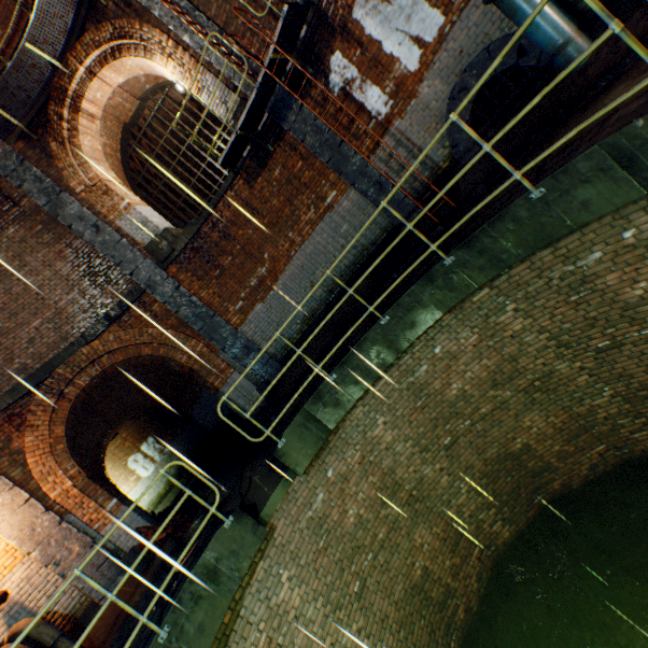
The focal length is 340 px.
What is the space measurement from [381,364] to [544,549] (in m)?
5.18

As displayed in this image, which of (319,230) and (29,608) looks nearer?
(29,608)

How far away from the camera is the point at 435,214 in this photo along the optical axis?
24.8 ft

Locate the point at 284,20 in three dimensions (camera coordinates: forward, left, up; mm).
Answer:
(6419, 730, 5575)

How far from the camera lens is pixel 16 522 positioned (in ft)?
20.6

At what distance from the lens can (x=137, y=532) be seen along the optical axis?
7.30 meters

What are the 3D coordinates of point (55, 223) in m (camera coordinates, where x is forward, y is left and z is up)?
(8.96, 7.03, 2.63)

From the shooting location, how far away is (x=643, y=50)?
2.48 m

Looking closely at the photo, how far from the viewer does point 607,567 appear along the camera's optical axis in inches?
277

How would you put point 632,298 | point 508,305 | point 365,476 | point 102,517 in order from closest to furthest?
1. point 632,298
2. point 508,305
3. point 365,476
4. point 102,517

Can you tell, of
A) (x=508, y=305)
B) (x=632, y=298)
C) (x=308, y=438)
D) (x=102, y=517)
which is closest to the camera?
(x=632, y=298)

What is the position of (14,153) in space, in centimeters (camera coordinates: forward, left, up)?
(878, 793, 436)

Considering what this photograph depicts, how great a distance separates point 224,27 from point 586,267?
344 inches

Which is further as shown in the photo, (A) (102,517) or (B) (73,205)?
(B) (73,205)

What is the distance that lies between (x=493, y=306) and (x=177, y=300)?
7.52 m

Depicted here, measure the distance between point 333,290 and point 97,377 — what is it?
642 cm

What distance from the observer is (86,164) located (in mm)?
9148

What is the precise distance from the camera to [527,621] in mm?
6807

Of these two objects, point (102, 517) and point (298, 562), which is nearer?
point (298, 562)

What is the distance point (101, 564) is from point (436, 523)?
6586 mm

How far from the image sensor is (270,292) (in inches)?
376

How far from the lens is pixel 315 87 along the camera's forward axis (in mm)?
7715

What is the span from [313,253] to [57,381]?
270 inches
